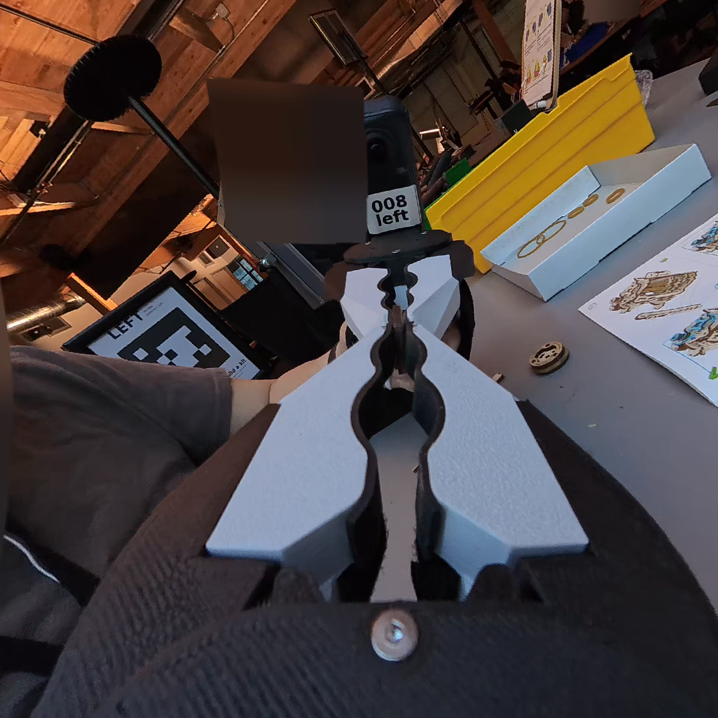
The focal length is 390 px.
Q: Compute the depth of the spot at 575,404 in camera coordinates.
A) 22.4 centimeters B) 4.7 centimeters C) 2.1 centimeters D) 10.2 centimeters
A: A) 22.4 centimeters
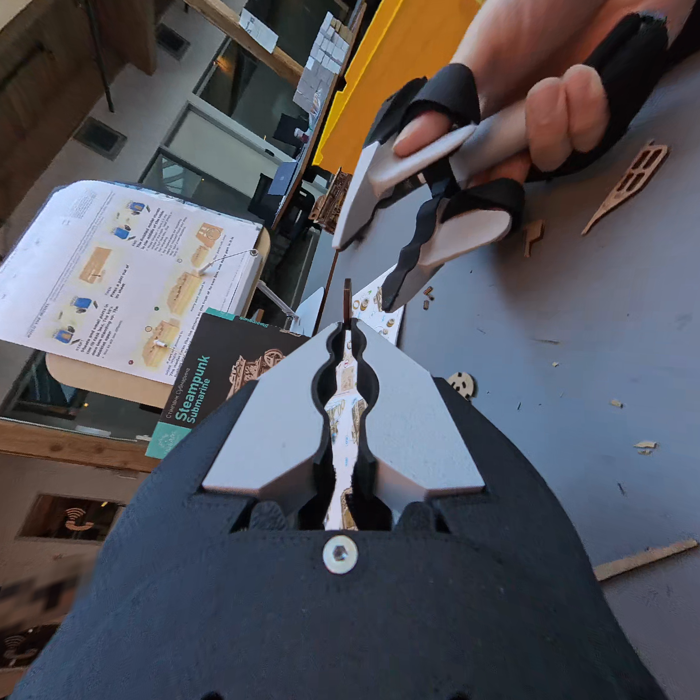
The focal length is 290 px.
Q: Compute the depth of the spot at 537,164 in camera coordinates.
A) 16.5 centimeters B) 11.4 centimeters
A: A) 16.5 centimeters
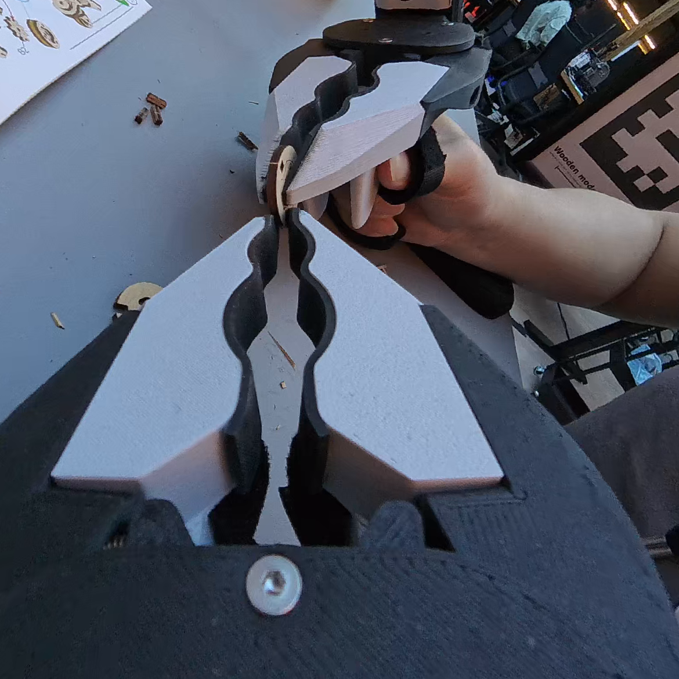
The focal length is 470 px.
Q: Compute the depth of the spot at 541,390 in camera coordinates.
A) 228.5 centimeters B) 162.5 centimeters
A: A) 228.5 centimeters
